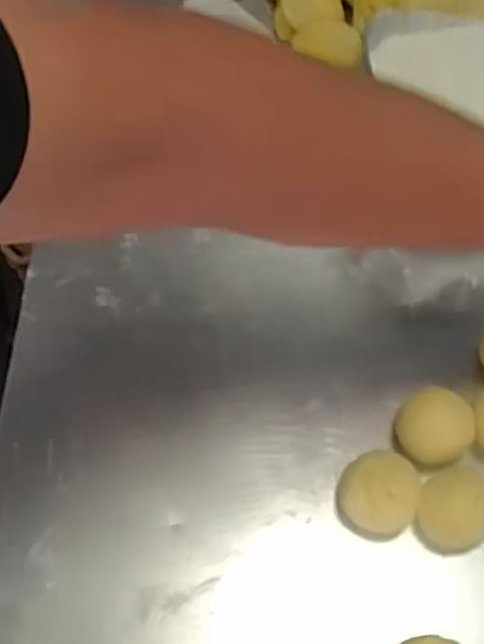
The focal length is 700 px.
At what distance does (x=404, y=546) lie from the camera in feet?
1.320

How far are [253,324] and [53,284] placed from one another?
0.143 metres

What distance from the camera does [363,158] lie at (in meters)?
0.296

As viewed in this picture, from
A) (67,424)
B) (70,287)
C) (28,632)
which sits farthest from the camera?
(70,287)

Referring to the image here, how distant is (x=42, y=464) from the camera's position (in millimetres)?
435

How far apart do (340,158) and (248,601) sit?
0.831 ft

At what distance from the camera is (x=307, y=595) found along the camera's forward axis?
395 mm

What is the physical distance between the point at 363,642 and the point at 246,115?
0.945ft

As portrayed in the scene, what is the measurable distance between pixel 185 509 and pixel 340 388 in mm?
128

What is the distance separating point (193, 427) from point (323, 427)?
0.276 ft

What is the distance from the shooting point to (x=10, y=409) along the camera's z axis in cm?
45.8

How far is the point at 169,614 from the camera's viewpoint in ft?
1.291

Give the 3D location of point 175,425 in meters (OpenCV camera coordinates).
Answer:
(-0.043, 0.068, 0.455)

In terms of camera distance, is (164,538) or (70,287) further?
(70,287)

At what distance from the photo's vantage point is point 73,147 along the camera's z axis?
24.5 cm

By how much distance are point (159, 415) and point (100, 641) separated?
144 mm

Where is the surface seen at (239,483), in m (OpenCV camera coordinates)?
(-0.002, 0.101, 0.429)

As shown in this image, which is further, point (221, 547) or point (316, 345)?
point (316, 345)

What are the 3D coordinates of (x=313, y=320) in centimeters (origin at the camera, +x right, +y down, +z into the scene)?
(4.9, 0.0, 48.4)

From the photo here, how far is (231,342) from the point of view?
48.4cm

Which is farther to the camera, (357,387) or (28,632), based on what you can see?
(357,387)

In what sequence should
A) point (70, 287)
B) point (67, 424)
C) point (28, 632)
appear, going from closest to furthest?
point (28, 632) < point (67, 424) < point (70, 287)

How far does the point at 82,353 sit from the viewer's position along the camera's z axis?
1.568 feet
